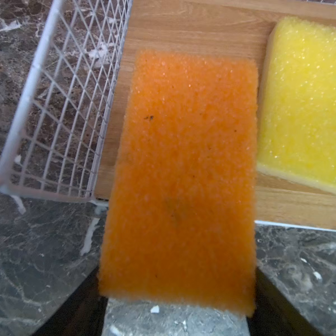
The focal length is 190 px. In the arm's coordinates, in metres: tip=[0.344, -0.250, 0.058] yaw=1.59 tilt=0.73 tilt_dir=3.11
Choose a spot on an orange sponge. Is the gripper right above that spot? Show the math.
Orange sponge: pixel (181, 174)
Where the gripper would land: (172, 271)
Offset right in the image: about 0.004 m
Offset up in the image: about 0.042 m
Image right, in the arm's axes = (cos(yaw), sin(yaw)) = (cos(1.59), sin(1.59)) = (-0.019, 1.000)
Image up, in the arm's axes = (-sin(yaw), cos(yaw)) = (-1.000, -0.019)
Move = offset right * image right + offset up * image up = 0.004 * (-0.019, 1.000) + 0.042 * (-1.000, -0.019) = (-0.042, 0.003) m
Goal = tip + move = (0.344, -0.250) + (-0.042, 0.003) = (0.302, -0.247) m
Distance to move = sqrt((-0.042)^2 + 0.003^2) = 0.042 m
Lined up (within 0.02 m)? 0.042 >= 0.02, so no
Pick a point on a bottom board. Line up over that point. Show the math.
Bottom board: pixel (186, 25)
Where the gripper would land: (172, 271)
Offset right in the image: about 0.015 m
Offset up in the image: about 0.178 m
Image right, in the arm's axes = (cos(yaw), sin(yaw)) = (cos(1.59), sin(1.59)) = (-0.019, 1.000)
Image up, in the arm's axes = (-sin(yaw), cos(yaw)) = (-1.000, -0.019)
Move = offset right * image right + offset up * image up = 0.015 * (-0.019, 1.000) + 0.178 * (-1.000, -0.019) = (-0.178, 0.012) m
Goal = tip + move = (0.344, -0.250) + (-0.178, 0.012) = (0.166, -0.238) m
Distance to move = sqrt((-0.178)^2 + 0.012^2) = 0.178 m
Lined up before moving (within 0.02 m)? 0.178 >= 0.02, so no
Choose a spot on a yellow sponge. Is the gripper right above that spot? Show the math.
Yellow sponge: pixel (314, 107)
Where the gripper would land: (172, 271)
Offset right in the image: about 0.099 m
Offset up in the image: about 0.091 m
Image right, in the arm's axes = (cos(yaw), sin(yaw)) = (cos(1.59), sin(1.59)) = (-0.019, 1.000)
Image up, in the arm's axes = (-sin(yaw), cos(yaw)) = (-1.000, -0.019)
Move = offset right * image right + offset up * image up = 0.099 * (-0.019, 1.000) + 0.091 * (-1.000, -0.019) = (-0.093, 0.097) m
Goal = tip + move = (0.344, -0.250) + (-0.093, 0.097) = (0.251, -0.153) m
Distance to move = sqrt((-0.093)^2 + 0.097^2) = 0.134 m
Lined up (within 0.02 m)? 0.134 >= 0.02, so no
